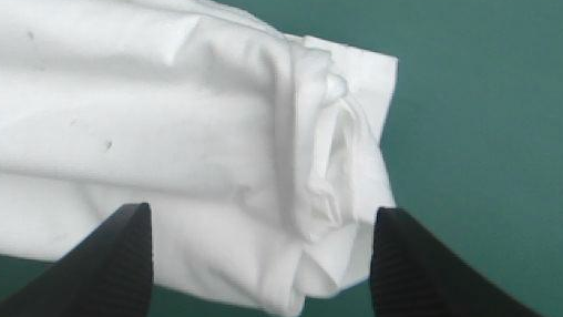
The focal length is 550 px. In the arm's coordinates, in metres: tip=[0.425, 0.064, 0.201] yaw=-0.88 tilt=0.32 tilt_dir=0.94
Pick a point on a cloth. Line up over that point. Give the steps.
Cloth: pixel (71, 93)
Spot straight below the gripper: (275, 183)
Gap right in the picture ≈ -0.076 m
Gap up in the picture ≈ 0.029 m
Picture right, in the arm's axes = (cos(yaw), sin(yaw)) = (cos(-0.88), sin(-0.88)) = (0.637, -0.771)
Picture up, in the arm's axes = (-sin(yaw), cos(yaw)) = (0.771, 0.637)
Move = gap right × picture right + gap up × picture up = -0.076 × (0.637, -0.771) + 0.029 × (0.771, 0.637) = (-0.026, 0.077) m
Target = tip + move = (0.425, 0.064) + (-0.026, 0.077) = (0.399, 0.141) m
Distance to move = √((-0.026)² + 0.077²) = 0.081 m
Lined up already (within 0.02 m)? 0.081 ≥ 0.02, so no
